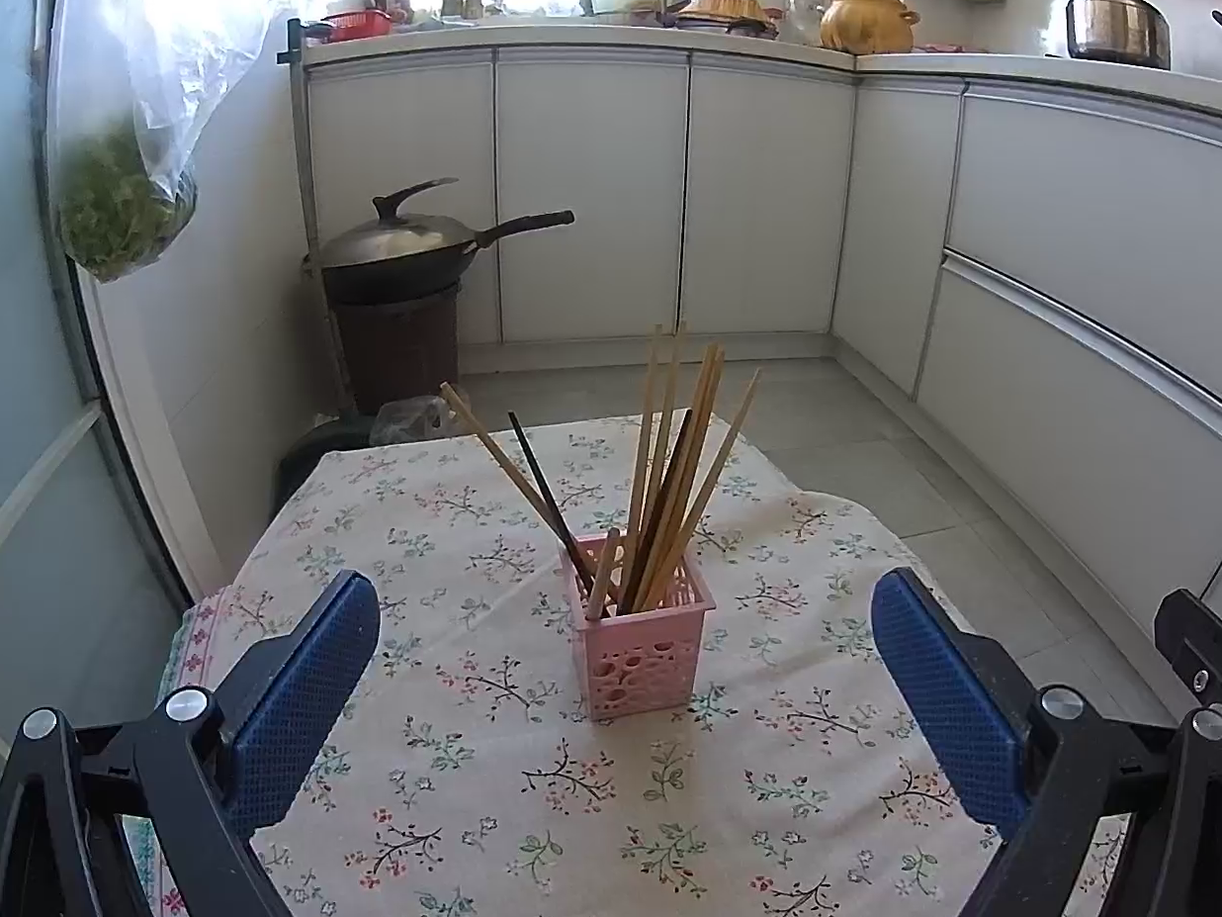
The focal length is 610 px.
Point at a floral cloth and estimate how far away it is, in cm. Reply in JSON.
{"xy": [752, 862], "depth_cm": 26.4}
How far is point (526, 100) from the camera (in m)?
1.107
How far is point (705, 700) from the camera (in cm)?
37.2
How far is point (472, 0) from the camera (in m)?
1.437
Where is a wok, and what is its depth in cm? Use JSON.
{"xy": [400, 254], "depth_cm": 91.1}
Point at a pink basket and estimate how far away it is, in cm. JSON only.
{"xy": [637, 661], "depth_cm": 33.7}
